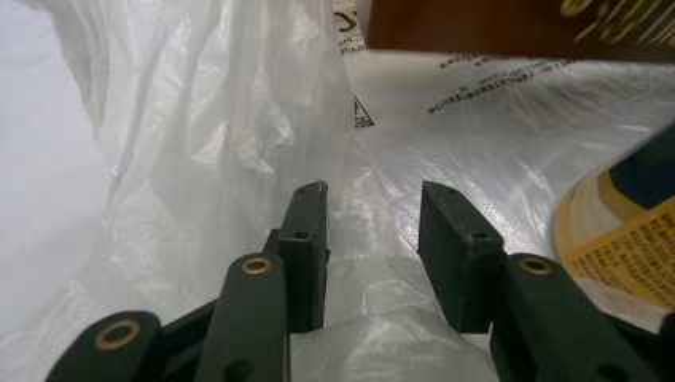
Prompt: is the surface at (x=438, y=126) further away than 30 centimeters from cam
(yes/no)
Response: no

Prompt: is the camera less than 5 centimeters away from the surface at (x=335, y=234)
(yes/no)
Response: no

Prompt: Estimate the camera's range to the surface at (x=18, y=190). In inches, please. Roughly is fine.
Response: 5 inches

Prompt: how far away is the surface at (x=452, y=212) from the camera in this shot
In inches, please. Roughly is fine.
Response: 3 inches

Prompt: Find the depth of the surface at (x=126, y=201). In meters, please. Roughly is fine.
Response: 0.12 meters

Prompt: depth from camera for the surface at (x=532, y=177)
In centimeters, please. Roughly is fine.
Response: 13 centimeters

